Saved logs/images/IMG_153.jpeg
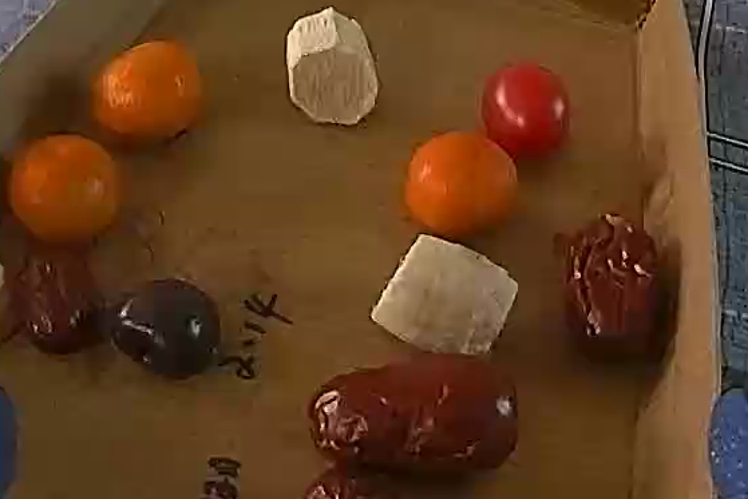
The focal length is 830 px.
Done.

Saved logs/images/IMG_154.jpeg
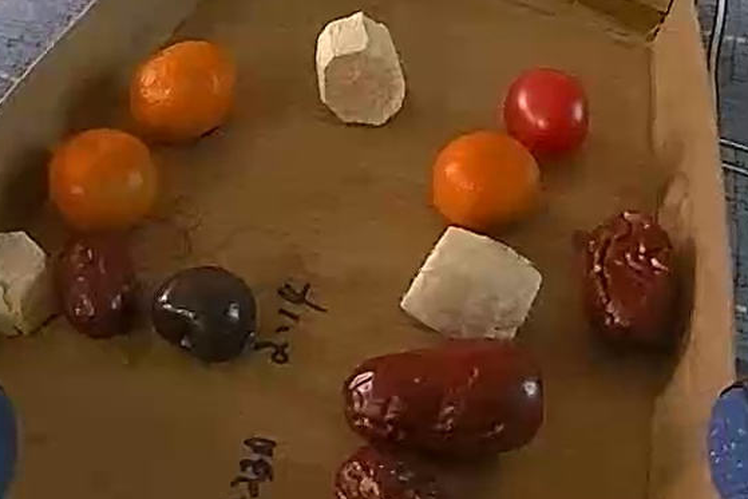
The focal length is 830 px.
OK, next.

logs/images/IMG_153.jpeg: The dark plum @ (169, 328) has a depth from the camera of 190 mm.
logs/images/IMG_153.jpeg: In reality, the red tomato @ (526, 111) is 29 mm wide.
